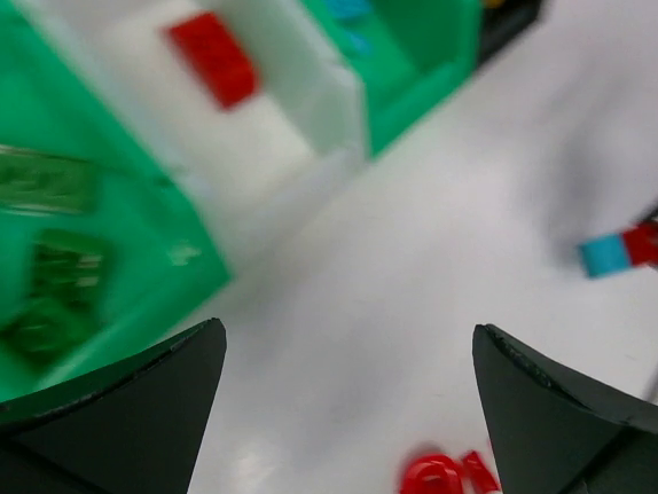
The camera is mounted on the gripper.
Q: how much to nudge the hand left or right for the green brick at x=47, y=331
Measure in m.
A: 0.155 m to the left
Q: For alignment with the green stub at x=41, y=182, is a left correction of the hand required? Yes or no?
A: yes
